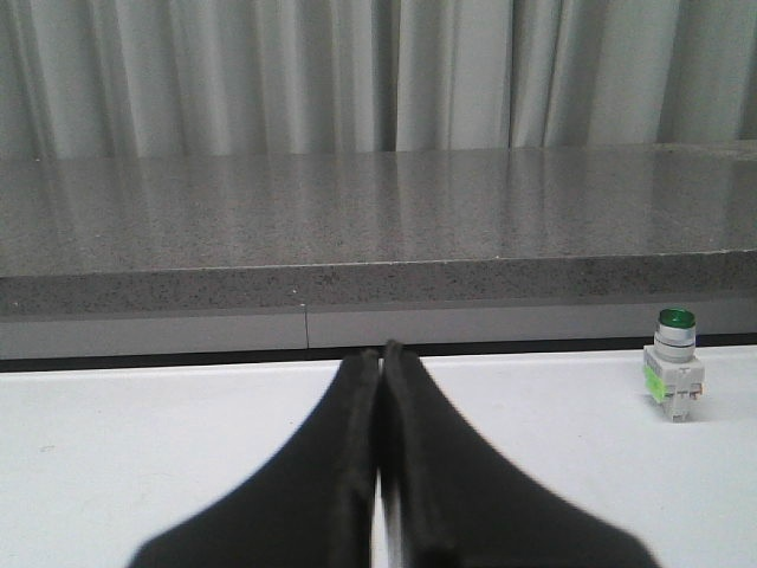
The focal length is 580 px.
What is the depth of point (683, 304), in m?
0.53
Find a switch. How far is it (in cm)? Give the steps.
Location: (674, 376)
Edge pixels: (666, 308), (681, 420)
Apparent span = √((681 - 666)² + (420 - 308)²) = 113 px
Physical span ≈ 8.5 cm
Depth = focal length · physical span / apparent span = 580 · 8.5 / 113 = 43.6 cm
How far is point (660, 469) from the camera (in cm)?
39.0
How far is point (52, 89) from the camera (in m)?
1.04
